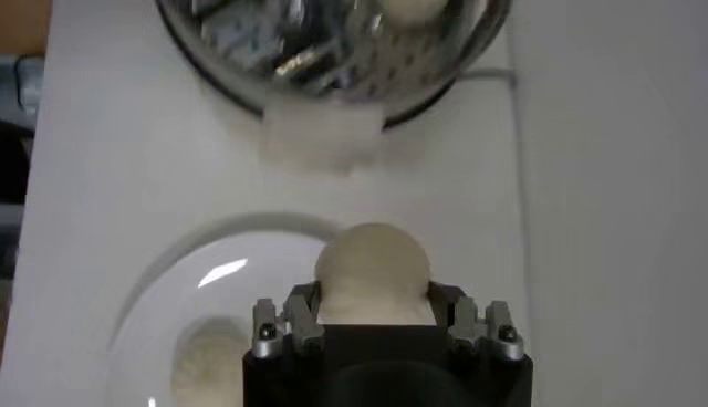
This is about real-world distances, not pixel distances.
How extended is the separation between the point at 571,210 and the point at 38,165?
1.947 ft

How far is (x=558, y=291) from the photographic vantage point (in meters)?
0.427

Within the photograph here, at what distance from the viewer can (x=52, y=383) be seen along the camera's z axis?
0.361 meters

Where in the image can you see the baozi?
(373,269)

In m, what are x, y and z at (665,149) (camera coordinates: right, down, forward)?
(0.269, -0.048, 0.315)

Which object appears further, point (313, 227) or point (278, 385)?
point (313, 227)

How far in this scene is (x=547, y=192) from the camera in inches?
17.84

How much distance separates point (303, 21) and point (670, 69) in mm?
326

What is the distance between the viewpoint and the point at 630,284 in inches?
13.31

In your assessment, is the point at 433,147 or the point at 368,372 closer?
the point at 368,372

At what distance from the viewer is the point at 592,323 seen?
1.239ft

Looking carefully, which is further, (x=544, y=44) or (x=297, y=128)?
(x=544, y=44)

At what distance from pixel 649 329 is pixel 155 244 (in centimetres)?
49.4

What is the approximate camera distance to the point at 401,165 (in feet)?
1.553

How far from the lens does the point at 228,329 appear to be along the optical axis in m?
0.398

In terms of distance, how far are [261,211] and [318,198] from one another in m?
0.069

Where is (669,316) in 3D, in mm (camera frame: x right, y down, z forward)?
(263, 94, 303)

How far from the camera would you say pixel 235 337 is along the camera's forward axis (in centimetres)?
39.8
